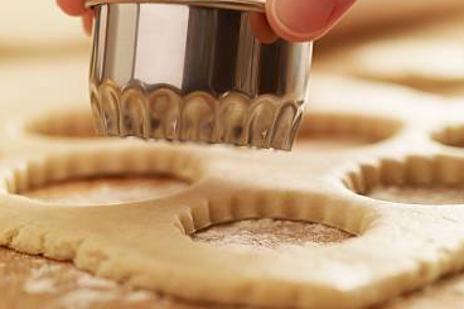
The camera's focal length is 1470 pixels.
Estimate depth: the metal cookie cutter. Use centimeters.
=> 40.2
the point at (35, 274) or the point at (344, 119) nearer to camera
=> point at (35, 274)
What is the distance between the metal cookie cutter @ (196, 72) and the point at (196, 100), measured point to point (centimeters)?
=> 0.8
